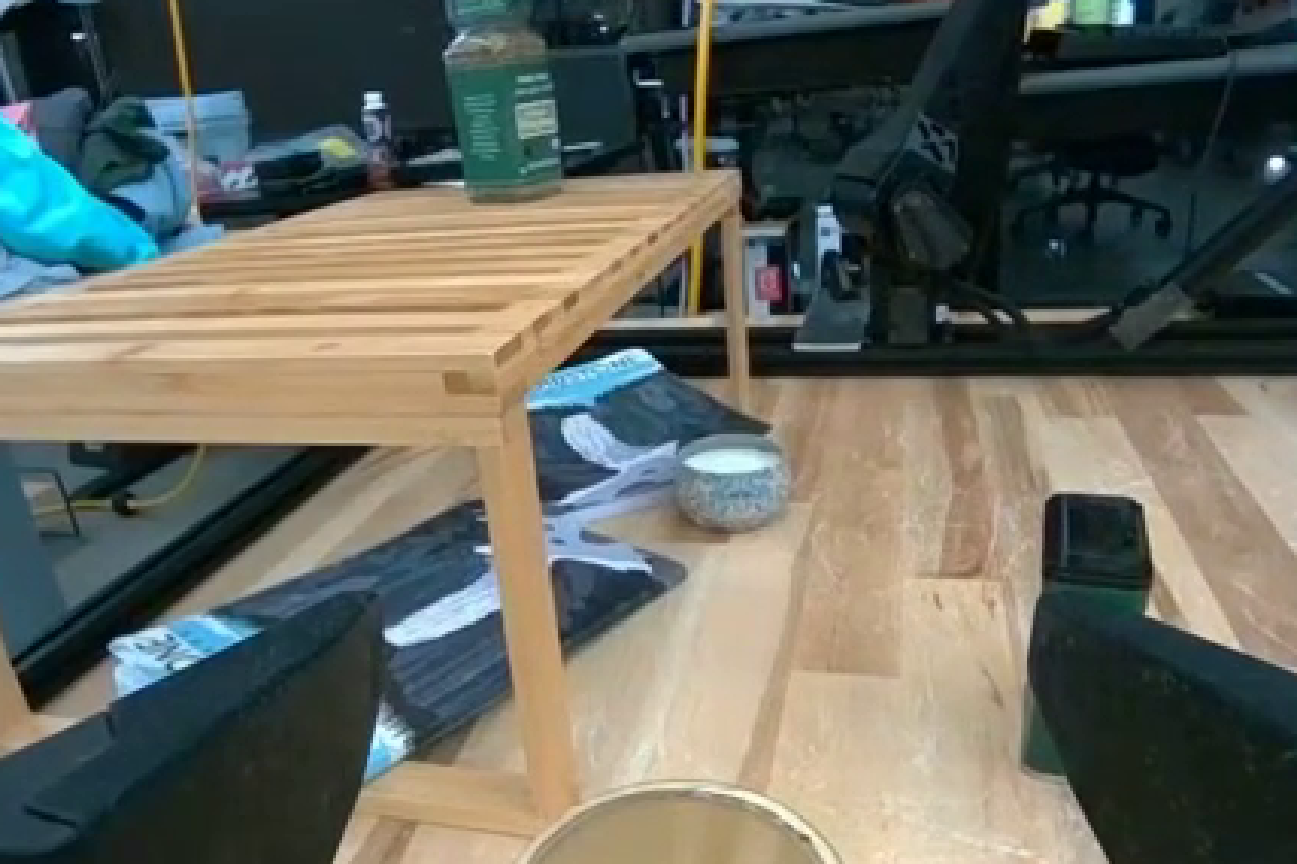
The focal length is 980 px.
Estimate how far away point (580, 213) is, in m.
0.481
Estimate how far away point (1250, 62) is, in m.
0.927
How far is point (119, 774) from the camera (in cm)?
6.4
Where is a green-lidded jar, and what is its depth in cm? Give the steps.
Position in the image: (498, 53)
Edges: (451, 101), (553, 86)
Apparent size = sqrt((553 - 451)**2 + (101 - 86)**2) = 103 px
True size ~ 5.5 cm
Distance from the camera = focal length * true size / apparent size = 980 * 5.5 / 103 = 52.3 cm
